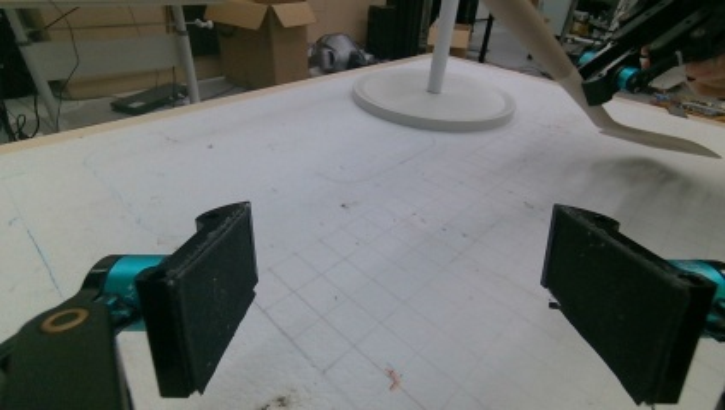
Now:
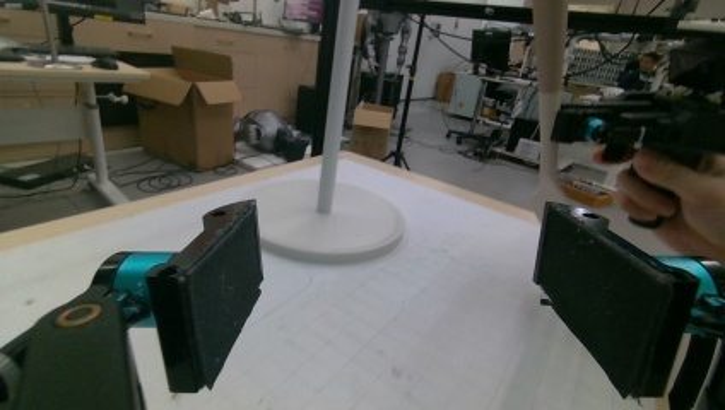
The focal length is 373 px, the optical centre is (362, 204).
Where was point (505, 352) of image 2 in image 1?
[632, 200]
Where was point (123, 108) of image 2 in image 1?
[205, 38]
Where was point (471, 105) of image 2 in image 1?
[559, 20]
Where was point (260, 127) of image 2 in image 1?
[333, 51]
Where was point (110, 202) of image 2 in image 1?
hidden
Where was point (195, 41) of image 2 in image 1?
out of view
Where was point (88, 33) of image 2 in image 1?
out of view
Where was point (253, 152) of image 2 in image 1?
hidden
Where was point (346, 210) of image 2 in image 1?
[455, 92]
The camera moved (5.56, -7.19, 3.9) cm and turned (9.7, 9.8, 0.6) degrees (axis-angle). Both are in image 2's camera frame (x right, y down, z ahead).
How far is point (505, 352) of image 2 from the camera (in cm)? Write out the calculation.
Same point in image 1: (632, 200)
Lens distortion: small
With the camera's turn undone = (632, 200) rotated by (-9.7, -9.8, -0.6) degrees = (547, 259)
Shift in y = 259 - 352 = -93 px
Pixels from centre = 259 - 204 = 55 px
Depth = (focal length * move down - pixels from centre * move ahead) / shift = (373 * (-7.19) - 55 * 3.9) / (-93) = (-2681.87 - 214.5) / (-93) = -2896.37 / (-93) = 31.1 cm
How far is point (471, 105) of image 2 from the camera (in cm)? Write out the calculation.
Same point in image 1: (559, 20)
Lens distortion: small
With the camera's turn undone = (559, 20) rotated by (-9.7, -9.8, -0.6) degrees = (473, 101)
Shift in y = 101 - 105 = -4 px, too small to triangulate
Depth by eye ~ 448.7 cm
